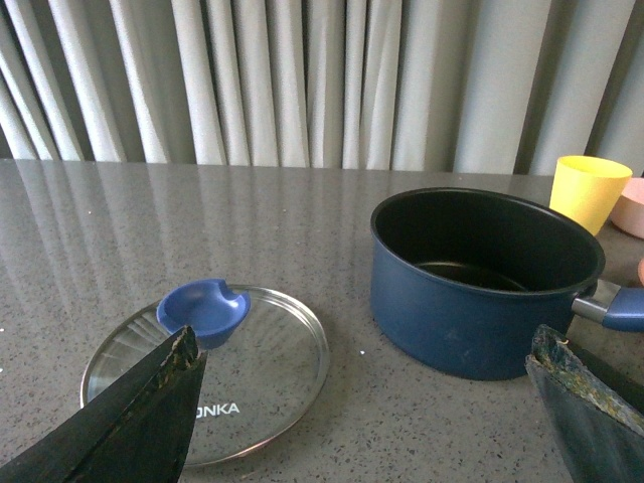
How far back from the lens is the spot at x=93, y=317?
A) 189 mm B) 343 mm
B
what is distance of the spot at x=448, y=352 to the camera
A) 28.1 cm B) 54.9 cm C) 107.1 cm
A
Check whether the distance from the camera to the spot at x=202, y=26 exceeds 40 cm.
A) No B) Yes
B
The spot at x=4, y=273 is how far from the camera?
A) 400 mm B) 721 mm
A
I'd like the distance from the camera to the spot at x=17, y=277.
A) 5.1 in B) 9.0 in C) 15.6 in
C
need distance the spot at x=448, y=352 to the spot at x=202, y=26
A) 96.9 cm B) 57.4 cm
B
